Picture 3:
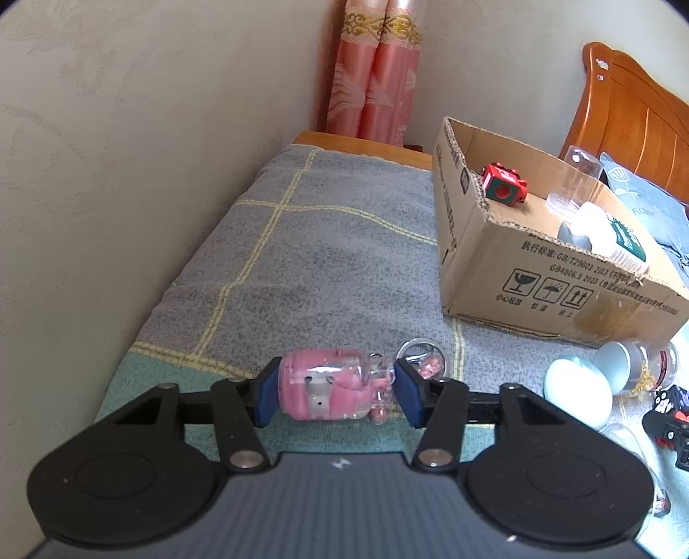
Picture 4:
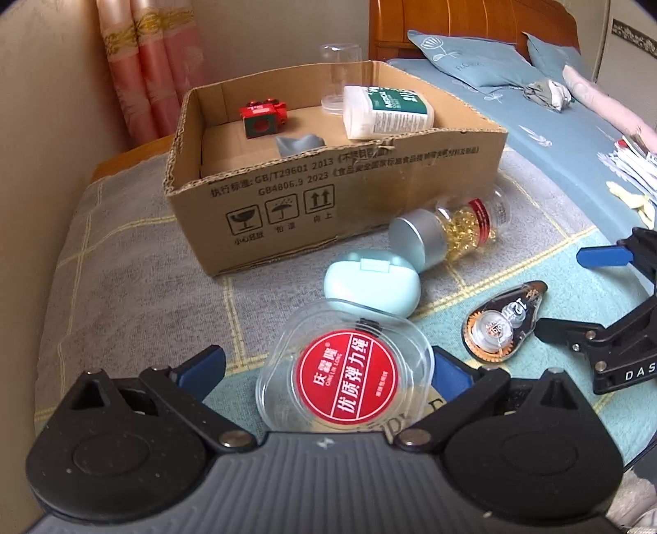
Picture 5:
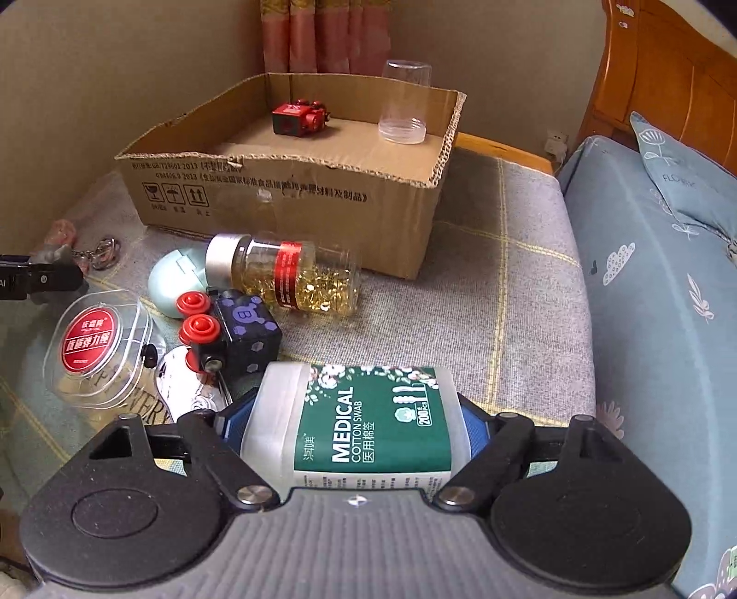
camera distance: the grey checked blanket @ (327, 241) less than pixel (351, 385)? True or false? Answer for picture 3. false
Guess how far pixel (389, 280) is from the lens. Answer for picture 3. approx. 214 mm
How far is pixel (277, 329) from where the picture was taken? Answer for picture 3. approx. 177 mm
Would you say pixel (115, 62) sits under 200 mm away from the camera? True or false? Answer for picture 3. true
